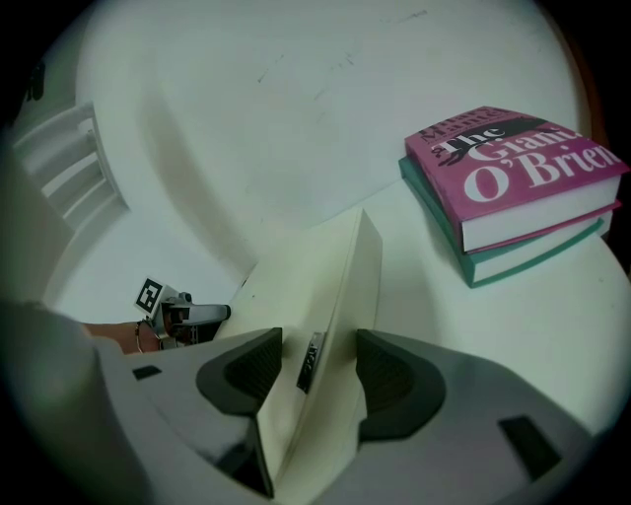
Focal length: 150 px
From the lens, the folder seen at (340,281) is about 10 centimeters away.
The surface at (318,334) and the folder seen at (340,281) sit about 4 centimeters from each other.
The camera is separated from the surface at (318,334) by 9 centimeters.
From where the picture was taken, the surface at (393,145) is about 21 centimeters away.
